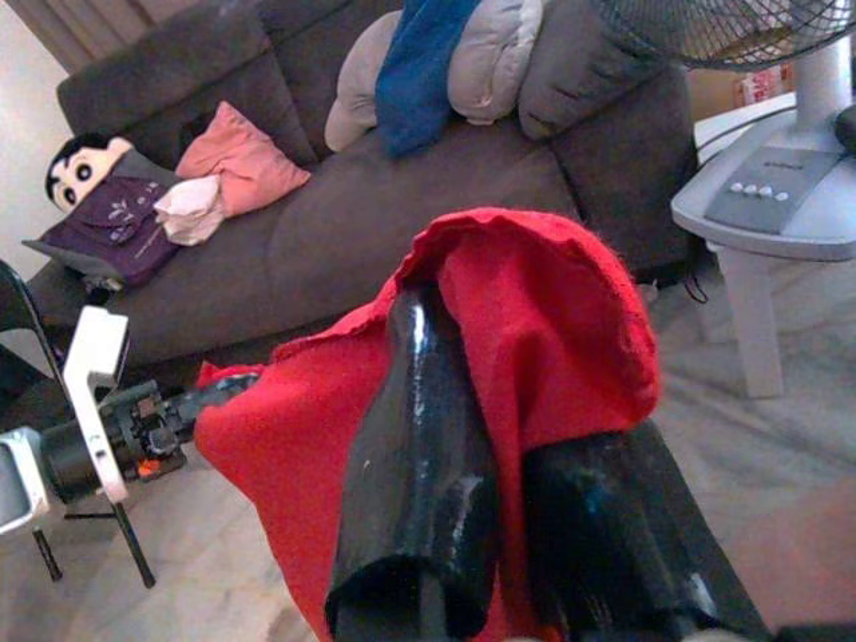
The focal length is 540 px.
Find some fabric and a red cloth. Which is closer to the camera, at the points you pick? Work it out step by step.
Fabric: at (411, 94), depth ≈ 103.5 cm
Red cloth: at (549, 310), depth ≈ 6.3 cm
Compare the depths: 6.3 < 103.5
Closer: red cloth
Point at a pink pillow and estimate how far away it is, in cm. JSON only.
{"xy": [233, 150], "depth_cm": 142.4}
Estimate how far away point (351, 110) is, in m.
1.36
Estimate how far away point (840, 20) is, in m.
0.45
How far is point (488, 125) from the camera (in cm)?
106.0
